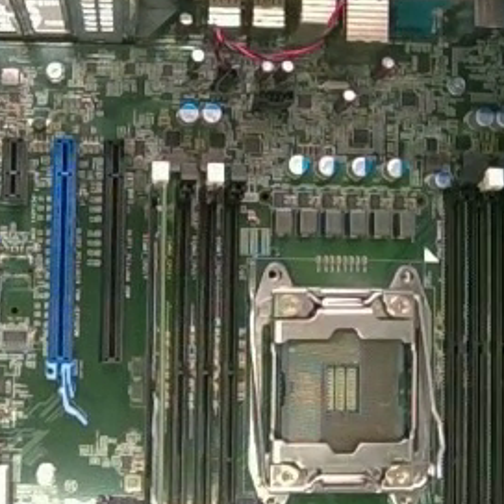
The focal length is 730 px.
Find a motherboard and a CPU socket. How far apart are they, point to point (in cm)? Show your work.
Motherboard: pixel (147, 275), depth ~ 30.8 cm
CPU socket: pixel (345, 419), depth ~ 30.6 cm
Difference in the image plane ~ 10.3 cm
Depth difference = 30.8 - 30.6 = 0.2 cm
Straight-line distance = sqrt(difference in the image plane**2 + depth difference**2) = sqrt(10.3**2 + 0.2**2) = 10.3 cm
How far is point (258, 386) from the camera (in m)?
0.303
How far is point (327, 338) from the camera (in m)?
0.304
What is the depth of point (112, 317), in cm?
30.5
